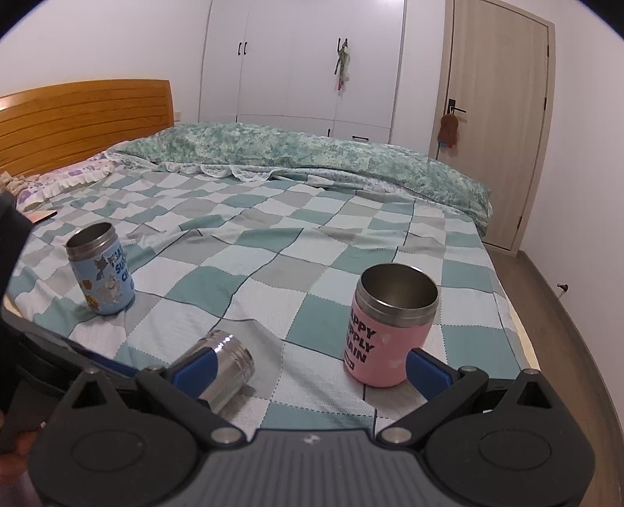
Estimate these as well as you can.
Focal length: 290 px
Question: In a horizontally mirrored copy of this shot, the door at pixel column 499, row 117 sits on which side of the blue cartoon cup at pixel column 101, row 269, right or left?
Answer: left

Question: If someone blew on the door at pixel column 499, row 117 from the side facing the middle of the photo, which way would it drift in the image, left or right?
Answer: right

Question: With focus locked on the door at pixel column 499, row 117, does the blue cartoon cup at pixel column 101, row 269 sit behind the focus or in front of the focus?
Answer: in front of the focus

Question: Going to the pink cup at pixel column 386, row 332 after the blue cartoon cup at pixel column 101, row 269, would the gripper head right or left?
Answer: right

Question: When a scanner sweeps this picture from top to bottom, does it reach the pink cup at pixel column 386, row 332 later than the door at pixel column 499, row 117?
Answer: yes

